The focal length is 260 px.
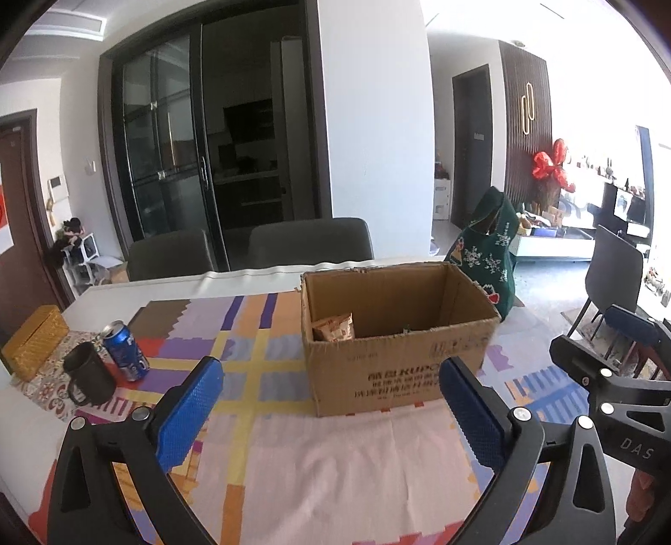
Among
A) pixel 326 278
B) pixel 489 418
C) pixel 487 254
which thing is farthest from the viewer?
pixel 487 254

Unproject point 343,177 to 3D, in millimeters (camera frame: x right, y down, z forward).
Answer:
(43, -521, 1371)

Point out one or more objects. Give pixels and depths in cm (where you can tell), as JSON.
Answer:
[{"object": "dark mug", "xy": [89, 374]}, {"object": "yellow woven box", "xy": [34, 341]}, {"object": "green knitted bag", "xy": [490, 257], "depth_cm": 43.2}, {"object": "open cardboard box", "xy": [398, 369], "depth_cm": 28.1}, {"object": "orange snack packet", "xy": [334, 328], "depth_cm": 40.5}, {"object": "blue drink can", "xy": [126, 352], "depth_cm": 33.7}]

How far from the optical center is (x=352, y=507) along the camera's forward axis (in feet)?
0.68

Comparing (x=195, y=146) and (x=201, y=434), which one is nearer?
(x=201, y=434)

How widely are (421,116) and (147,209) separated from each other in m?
1.89

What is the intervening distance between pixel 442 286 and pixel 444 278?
1.5cm

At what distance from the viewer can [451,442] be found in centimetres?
26.9

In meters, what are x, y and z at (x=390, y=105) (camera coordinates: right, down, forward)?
(0.298, -0.900, 1.190)

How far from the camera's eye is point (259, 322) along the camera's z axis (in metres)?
0.53

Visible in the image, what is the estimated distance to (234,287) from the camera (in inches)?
26.50

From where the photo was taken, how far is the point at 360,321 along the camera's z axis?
426 mm

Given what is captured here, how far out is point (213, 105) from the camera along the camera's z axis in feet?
9.02

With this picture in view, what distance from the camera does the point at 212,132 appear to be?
9.788ft

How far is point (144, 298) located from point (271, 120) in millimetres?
3150

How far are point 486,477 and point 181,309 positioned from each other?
2.315 ft

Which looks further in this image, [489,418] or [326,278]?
[326,278]

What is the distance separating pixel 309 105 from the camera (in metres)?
1.24
